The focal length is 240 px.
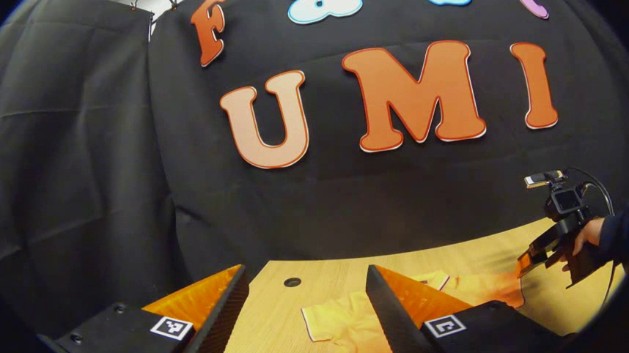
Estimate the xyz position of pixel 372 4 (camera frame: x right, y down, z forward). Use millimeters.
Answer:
(189, -597, 517)

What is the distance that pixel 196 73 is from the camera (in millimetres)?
749

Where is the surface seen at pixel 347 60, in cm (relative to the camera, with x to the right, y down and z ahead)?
(9.7, -37.6, 59.3)

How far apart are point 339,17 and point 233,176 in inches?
27.67

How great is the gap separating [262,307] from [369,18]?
1013 mm

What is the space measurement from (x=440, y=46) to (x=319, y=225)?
731 mm

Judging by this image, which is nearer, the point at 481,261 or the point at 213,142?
the point at 481,261

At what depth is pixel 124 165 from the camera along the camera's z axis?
62.9cm

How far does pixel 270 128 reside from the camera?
28.06 inches

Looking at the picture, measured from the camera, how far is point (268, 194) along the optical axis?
0.770 meters

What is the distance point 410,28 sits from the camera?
51.3 cm

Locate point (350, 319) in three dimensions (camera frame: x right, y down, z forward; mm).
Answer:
(91, 390, 461)

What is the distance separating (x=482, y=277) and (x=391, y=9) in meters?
0.894

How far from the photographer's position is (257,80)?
68.7cm

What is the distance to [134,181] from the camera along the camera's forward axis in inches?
25.72

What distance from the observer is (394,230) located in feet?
2.239

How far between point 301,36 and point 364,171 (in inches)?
20.30

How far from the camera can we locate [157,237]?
67.8cm

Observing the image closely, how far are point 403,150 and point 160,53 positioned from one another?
109.8 centimetres

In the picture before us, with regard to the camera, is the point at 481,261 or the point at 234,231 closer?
the point at 481,261

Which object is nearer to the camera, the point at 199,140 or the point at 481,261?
the point at 481,261
